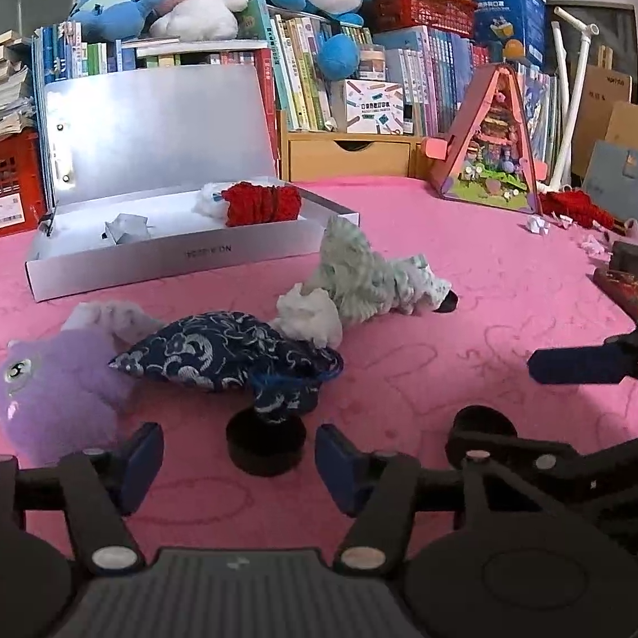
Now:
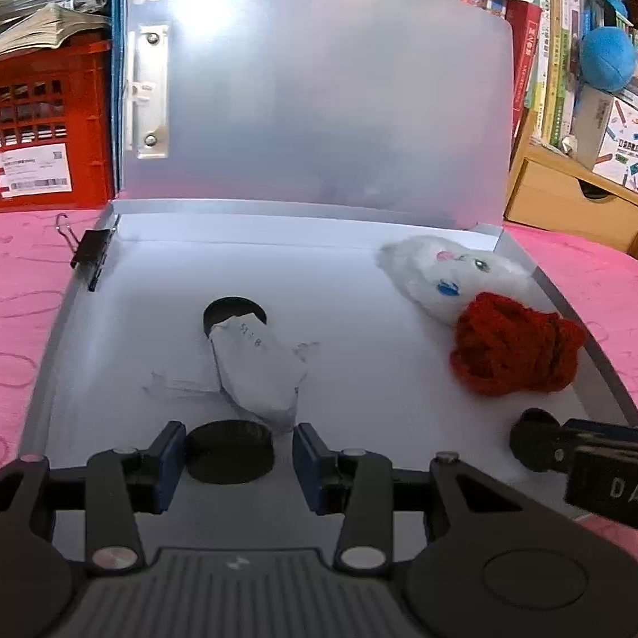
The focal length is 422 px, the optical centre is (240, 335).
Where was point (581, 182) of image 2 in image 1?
[339, 141]
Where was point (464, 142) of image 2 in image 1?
[237, 141]
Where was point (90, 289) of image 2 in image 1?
[47, 235]
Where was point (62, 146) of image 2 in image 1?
[17, 194]
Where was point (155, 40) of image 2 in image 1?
[61, 128]
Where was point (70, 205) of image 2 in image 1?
[24, 230]
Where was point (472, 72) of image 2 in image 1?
[233, 102]
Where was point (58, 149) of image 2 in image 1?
[15, 197]
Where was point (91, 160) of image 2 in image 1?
[35, 200]
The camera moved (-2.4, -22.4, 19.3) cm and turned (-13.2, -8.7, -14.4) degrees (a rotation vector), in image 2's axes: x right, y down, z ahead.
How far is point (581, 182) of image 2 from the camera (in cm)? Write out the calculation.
Same point in image 1: (339, 141)
Lens distortion: too large to triangulate
Depth: about 31.8 cm
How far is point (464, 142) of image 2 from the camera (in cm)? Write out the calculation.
Same point in image 1: (237, 141)
Lens distortion: too large to triangulate
Depth: about 28.4 cm
